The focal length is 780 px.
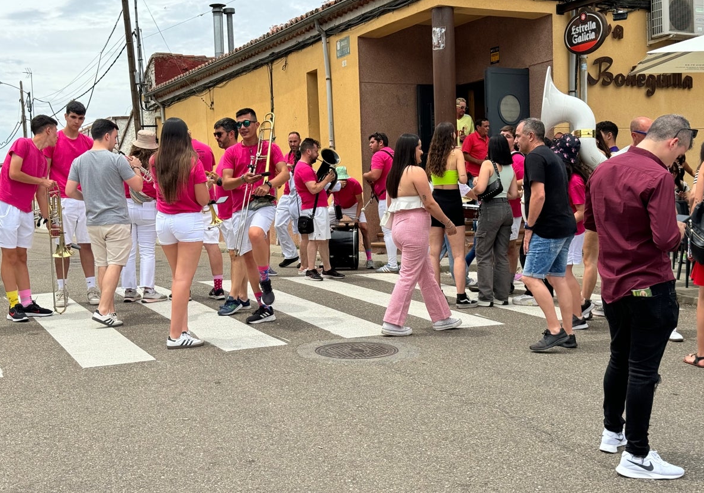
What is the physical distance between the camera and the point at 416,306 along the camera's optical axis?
347 inches

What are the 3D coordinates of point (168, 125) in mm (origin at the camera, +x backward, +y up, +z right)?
(-6645, 1028, -1559)

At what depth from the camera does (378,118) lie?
16.2 m

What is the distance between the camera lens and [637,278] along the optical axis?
12.5 feet

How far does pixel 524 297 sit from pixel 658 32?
8.59 m

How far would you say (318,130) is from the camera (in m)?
18.7

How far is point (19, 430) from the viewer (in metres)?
4.64

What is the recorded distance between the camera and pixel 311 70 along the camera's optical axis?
17.9 m

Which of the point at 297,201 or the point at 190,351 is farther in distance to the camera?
the point at 297,201

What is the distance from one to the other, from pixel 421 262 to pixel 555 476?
3524 mm

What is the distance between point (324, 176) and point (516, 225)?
10.3 ft

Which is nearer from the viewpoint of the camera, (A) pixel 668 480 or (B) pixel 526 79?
(A) pixel 668 480

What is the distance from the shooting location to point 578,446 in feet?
13.7

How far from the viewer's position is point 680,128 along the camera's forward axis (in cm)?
386

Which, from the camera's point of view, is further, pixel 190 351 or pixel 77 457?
pixel 190 351

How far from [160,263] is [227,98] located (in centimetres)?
967

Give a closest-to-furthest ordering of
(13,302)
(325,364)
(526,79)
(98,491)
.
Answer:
(98,491), (325,364), (13,302), (526,79)

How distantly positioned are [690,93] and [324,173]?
8.51 m

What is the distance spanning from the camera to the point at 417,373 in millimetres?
5748

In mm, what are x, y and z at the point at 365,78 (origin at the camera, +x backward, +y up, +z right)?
(-15987, 3429, 266)

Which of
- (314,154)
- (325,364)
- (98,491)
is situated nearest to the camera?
(98,491)

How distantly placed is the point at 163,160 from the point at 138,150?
2.24 m

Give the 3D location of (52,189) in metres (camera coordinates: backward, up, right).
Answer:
(-8.57, 0.62, -3.28)
